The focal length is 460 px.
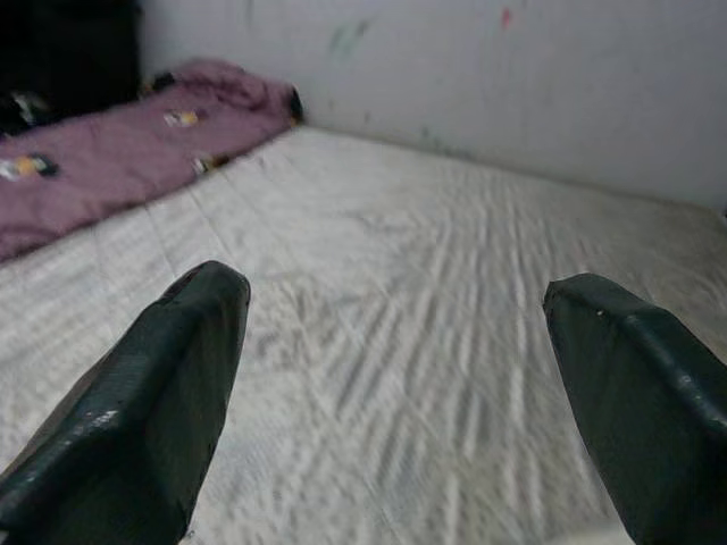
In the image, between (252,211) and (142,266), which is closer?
(142,266)

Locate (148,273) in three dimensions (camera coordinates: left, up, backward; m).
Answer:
(0.326, -0.007, -0.698)

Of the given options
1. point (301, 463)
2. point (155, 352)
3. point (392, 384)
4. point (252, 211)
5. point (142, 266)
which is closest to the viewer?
point (155, 352)

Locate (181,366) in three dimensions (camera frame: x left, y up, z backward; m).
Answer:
(0.026, -0.014, -0.065)

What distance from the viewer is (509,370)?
615 mm

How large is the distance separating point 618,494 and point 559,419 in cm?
53.3

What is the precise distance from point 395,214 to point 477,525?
66.1cm

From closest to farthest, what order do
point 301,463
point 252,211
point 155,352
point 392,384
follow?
point 155,352
point 301,463
point 392,384
point 252,211

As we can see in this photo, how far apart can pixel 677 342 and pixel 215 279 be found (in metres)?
0.076

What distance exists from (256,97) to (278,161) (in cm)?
33.2

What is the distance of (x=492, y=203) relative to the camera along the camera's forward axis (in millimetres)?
1110

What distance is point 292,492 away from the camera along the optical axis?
0.431m

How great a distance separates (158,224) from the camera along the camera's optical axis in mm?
824

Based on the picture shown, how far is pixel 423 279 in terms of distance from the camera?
2.553ft

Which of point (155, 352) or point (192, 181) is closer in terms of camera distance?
point (155, 352)

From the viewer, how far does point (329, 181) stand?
109.6 centimetres

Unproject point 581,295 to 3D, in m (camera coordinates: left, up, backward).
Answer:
(-0.042, -0.005, -0.089)

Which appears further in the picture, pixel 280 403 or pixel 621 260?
pixel 621 260

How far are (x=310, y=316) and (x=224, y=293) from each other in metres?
0.579

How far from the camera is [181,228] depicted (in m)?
0.822

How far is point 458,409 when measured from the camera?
1.784ft

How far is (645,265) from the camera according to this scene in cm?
93.6

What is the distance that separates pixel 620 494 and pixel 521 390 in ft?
1.795
